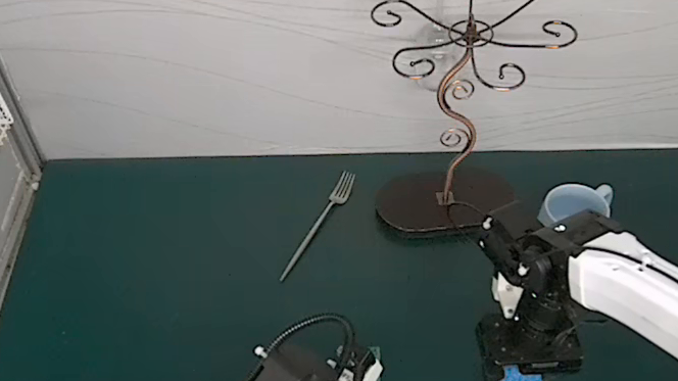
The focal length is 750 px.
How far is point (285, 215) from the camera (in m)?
1.152
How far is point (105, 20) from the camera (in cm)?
105.8
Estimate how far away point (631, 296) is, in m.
0.614
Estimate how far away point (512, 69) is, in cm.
87.7
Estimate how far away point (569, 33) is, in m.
0.916
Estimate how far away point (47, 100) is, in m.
1.174
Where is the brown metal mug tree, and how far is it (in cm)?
(430, 202), 116.9 cm
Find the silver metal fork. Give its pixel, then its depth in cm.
(346, 182), 119.0 cm
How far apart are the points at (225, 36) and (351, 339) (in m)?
0.594
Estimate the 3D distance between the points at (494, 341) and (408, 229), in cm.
34.5
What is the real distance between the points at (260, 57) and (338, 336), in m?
0.566
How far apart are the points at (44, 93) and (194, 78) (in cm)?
24.8
